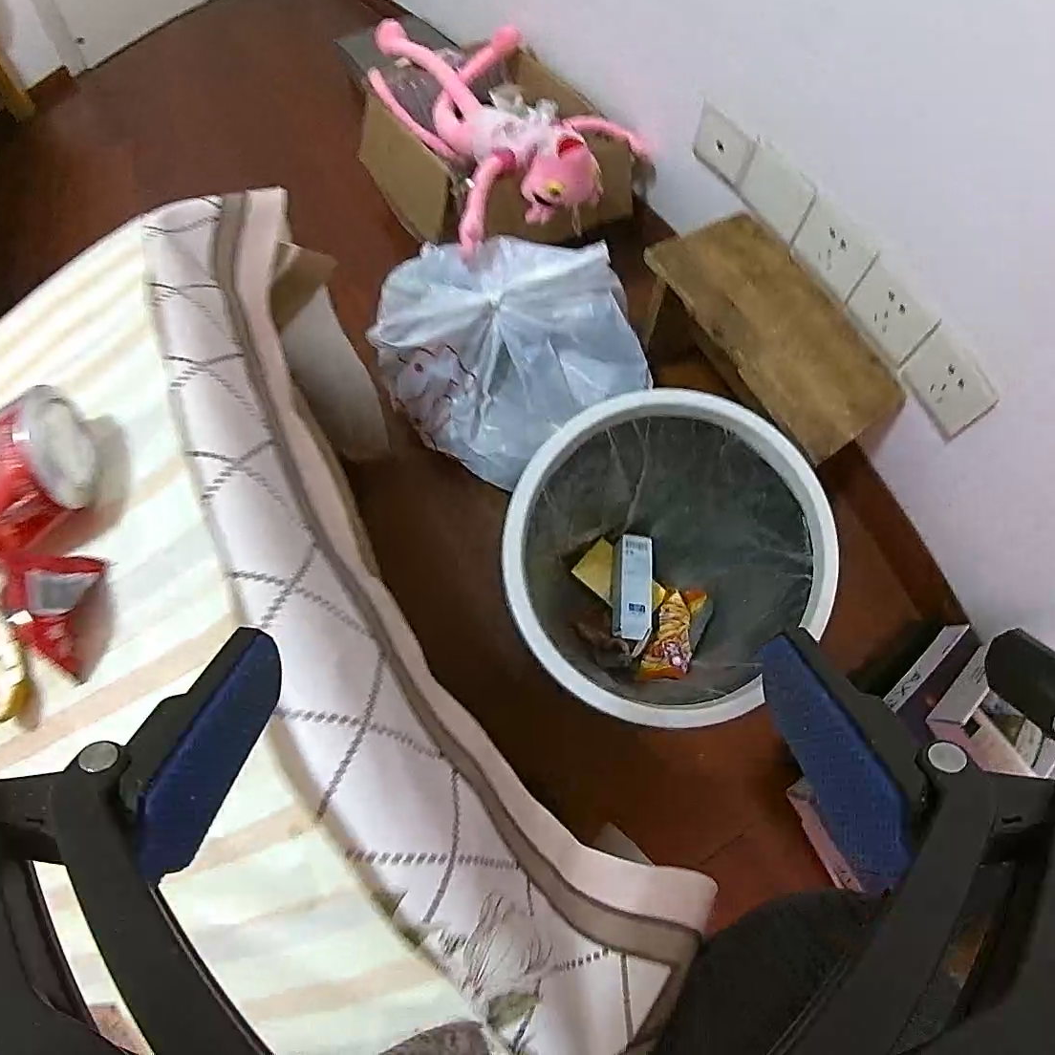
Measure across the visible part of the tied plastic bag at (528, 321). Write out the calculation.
Real size: about 28.7 cm
Edge pixels: (405, 414), (608, 263)
Apparent size = sqrt((608 - 405)^2 + (414 - 263)^2) = 253 px
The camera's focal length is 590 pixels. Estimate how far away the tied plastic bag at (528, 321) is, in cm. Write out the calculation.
Distance from the camera = focal length * real size / apparent size = 590 * 28.7 / 253 = 66.9 cm
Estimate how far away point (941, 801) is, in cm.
5.0
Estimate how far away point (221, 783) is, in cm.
7.5
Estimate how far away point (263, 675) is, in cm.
9.5
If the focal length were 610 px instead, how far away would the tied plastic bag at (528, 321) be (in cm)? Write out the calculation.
Distance from the camera = focal length * real size / apparent size = 610 * 28.7 / 253 = 69.2 cm
